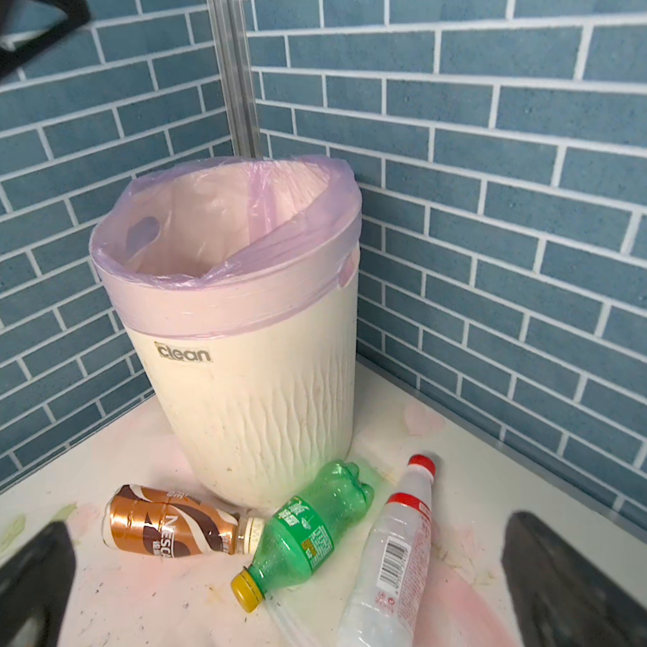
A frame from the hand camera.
Would the green bottle near x=322, y=511 be close enough for the gripper fingertips to reach if they can move at most 30 centimetres in a straight line? Nope.
Would a 30 centimetres advance along the gripper axis move the fingertips beyond the level of the white plastic bottle near x=382, y=608? Yep.
Compared with the white plastic bottle near x=382, y=608, is the brown Nescafe bottle near x=159, y=522 on the right or the left in the picture? left
Will the fingertips go beyond the brown Nescafe bottle near x=159, y=522 if the gripper is pushed forward 10 centimetres? Nope.
